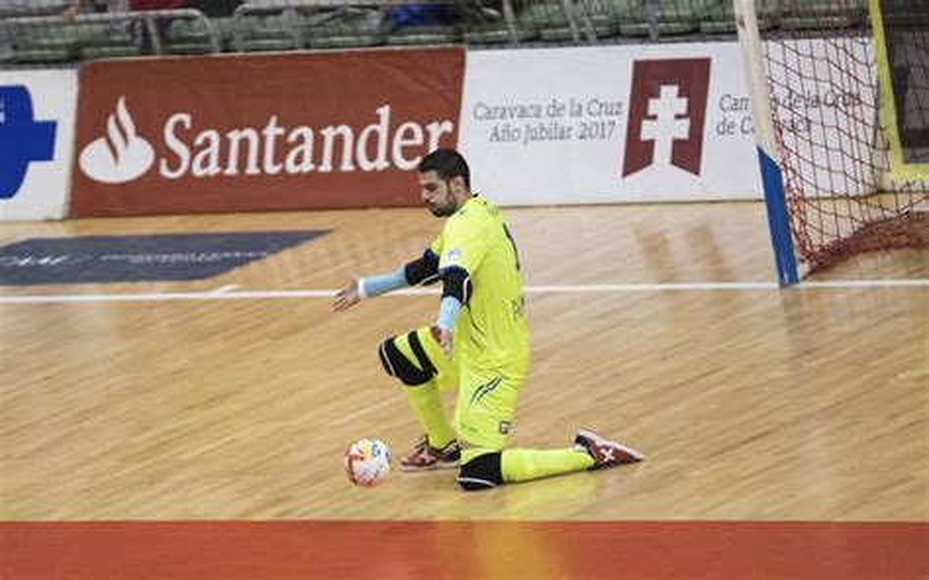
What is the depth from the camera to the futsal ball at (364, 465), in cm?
1685.4
